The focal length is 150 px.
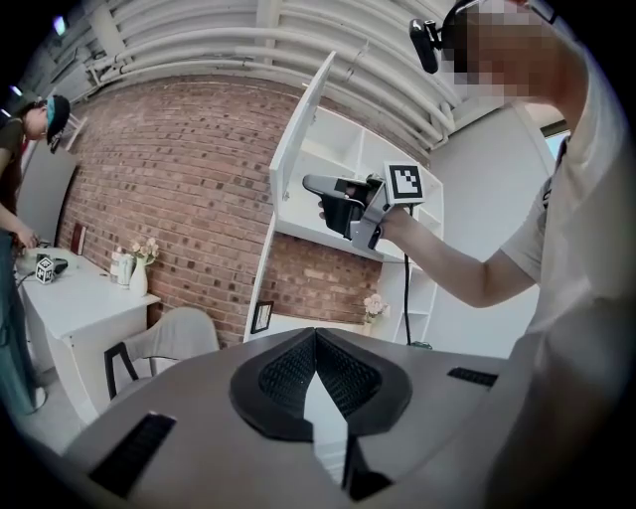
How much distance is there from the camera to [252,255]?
0.780 metres

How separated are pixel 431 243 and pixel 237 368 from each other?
0.283m

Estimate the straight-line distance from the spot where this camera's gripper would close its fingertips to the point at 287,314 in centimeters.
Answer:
79.5

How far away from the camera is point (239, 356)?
0.065 meters

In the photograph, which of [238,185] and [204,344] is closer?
[204,344]

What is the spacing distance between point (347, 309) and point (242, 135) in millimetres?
1341

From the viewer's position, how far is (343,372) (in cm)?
7.3

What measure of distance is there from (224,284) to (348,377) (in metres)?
0.846

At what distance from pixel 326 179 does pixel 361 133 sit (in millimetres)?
741

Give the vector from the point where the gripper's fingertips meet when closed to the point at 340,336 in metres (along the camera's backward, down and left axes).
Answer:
(0.017, 0.002, -0.008)

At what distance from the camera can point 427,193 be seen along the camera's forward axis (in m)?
0.944

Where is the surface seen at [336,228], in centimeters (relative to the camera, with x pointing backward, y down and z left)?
(-28.0, -5.0, -3.7)

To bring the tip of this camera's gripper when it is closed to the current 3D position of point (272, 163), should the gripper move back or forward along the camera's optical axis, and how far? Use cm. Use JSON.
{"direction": "forward", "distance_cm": 11.9}

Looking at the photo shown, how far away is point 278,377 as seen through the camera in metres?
0.065

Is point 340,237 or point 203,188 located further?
point 203,188

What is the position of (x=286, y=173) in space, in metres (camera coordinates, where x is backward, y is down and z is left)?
(-0.375, -0.220, 0.082)

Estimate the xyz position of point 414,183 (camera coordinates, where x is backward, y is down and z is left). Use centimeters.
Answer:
(-18.7, -10.5, -14.5)

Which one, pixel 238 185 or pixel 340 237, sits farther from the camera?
pixel 238 185

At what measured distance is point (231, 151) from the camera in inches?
29.52

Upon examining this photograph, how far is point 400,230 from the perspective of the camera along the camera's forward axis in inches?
8.83

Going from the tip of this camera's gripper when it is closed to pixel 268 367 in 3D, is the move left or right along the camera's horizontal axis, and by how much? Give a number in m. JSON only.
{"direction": "left", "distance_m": 0.031}

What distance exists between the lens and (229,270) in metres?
0.740

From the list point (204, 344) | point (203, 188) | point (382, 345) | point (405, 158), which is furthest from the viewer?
point (405, 158)

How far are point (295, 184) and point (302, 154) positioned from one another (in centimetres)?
20.8

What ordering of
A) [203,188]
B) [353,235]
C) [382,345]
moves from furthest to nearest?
[203,188]
[353,235]
[382,345]

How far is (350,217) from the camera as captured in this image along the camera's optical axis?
0.848 ft

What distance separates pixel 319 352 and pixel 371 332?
2.890ft
